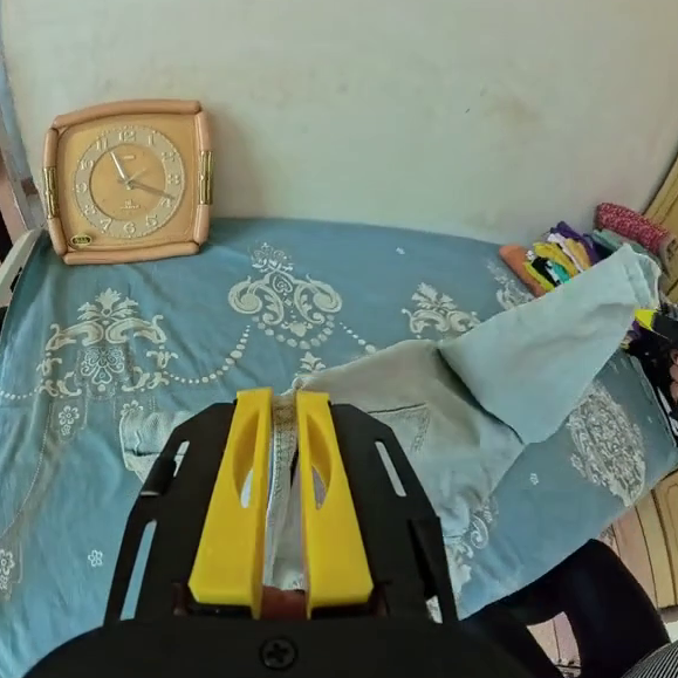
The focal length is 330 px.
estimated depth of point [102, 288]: 51.8 centimetres.
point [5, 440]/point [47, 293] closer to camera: Point [5, 440].
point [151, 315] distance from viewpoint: 50.6 centimetres.
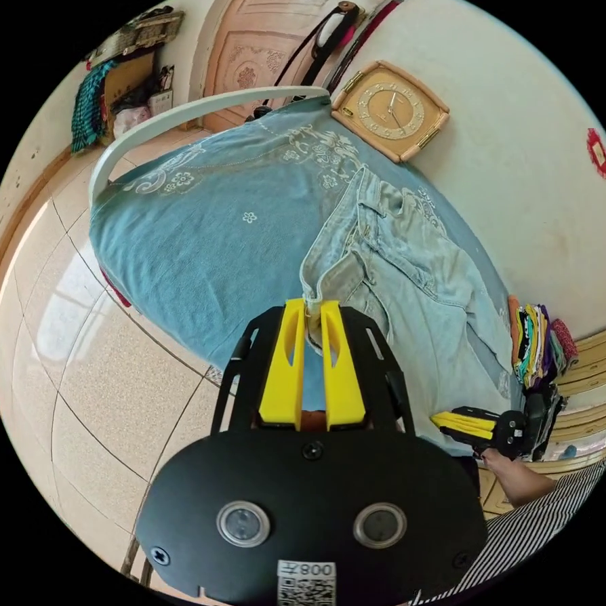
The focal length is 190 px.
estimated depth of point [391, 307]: 28.1 centimetres.
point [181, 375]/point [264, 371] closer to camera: Point [264, 371].
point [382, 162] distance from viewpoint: 46.8 centimetres.
